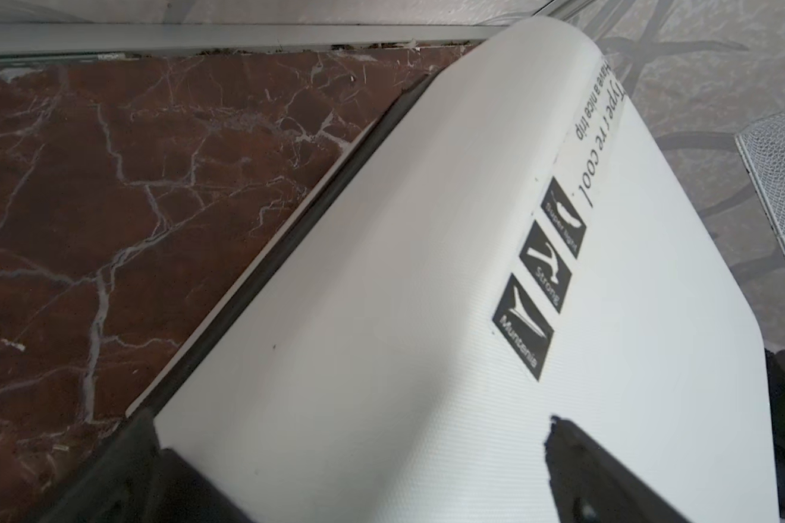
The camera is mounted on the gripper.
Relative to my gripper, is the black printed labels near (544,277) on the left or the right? right
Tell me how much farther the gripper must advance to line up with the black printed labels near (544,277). 2.6 inches
